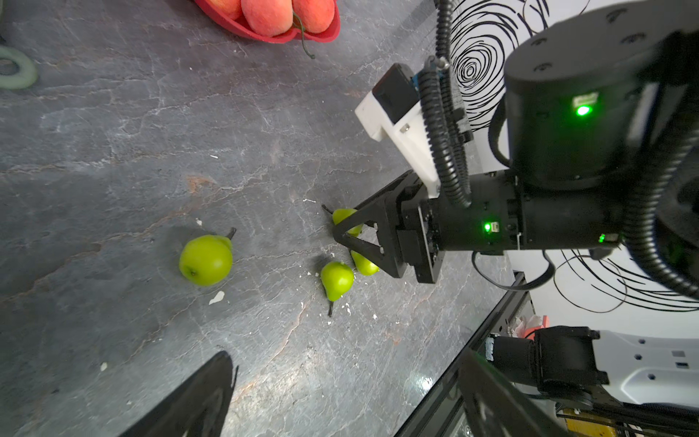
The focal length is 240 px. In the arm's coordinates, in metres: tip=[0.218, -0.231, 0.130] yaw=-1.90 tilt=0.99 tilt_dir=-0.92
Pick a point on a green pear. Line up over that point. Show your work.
Green pear: pixel (336, 274)
Where the gripper would land: (237, 334)
Gap right in the image ≈ 0.073 m
Gap up in the image ≈ 0.045 m
Image right, in the arm's axes = (cos(yaw), sin(yaw)) = (cos(-1.90), sin(-1.90)) = (-0.323, -0.946)
Image up, in the arm's axes = (-sin(yaw), cos(yaw)) = (0.946, -0.323)
Move = gap right · image right + gap up · image up = 0.073 · (-0.323, -0.946) + 0.045 · (0.946, -0.323) = (0.019, -0.084) m
Goal = tip + move = (0.218, -0.231) + (0.019, -0.084) = (0.237, -0.315) m
Distance to move = √(0.019² + (-0.084)²) = 0.086 m
Lined up before the move (within 0.02 m)? 0.086 ≥ 0.02, so no
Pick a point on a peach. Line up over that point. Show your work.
Peach: pixel (268, 14)
Where the gripper would land: (237, 334)
Gap right in the image ≈ -0.022 m, after correcting for the viewing angle (in raw pixels, the point is right of the landing spot)
Gap up in the image ≈ 0.229 m
Image right, in the arm's axes = (cos(yaw), sin(yaw)) = (cos(-1.90), sin(-1.90)) = (-0.323, -0.946)
Image up, in the arm's axes = (-sin(yaw), cos(yaw)) = (0.946, -0.323)
Move = gap right · image right + gap up · image up = -0.022 · (-0.323, -0.946) + 0.229 · (0.946, -0.323) = (0.224, -0.053) m
Goal = tip + move = (0.218, -0.231) + (0.224, -0.053) = (0.442, -0.284) m
Distance to move = √(0.224² + (-0.053)²) = 0.230 m
Lined up before the move (within 0.02 m)? 0.230 ≥ 0.02, so no
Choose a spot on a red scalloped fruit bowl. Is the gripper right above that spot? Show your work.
Red scalloped fruit bowl: pixel (239, 26)
Where the gripper would land: (237, 334)
Gap right in the image ≈ -0.040 m
Gap up in the image ≈ 0.204 m
Image right, in the arm's axes = (cos(yaw), sin(yaw)) = (cos(-1.90), sin(-1.90)) = (-0.323, -0.946)
Image up, in the arm's axes = (-sin(yaw), cos(yaw)) = (0.946, -0.323)
Move = gap right · image right + gap up · image up = -0.040 · (-0.323, -0.946) + 0.204 · (0.946, -0.323) = (0.206, -0.028) m
Goal = tip + move = (0.218, -0.231) + (0.206, -0.028) = (0.424, -0.259) m
Distance to move = √(0.206² + (-0.028)²) = 0.208 m
Lined up (within 0.02 m)? 0.208 ≥ 0.02, so no
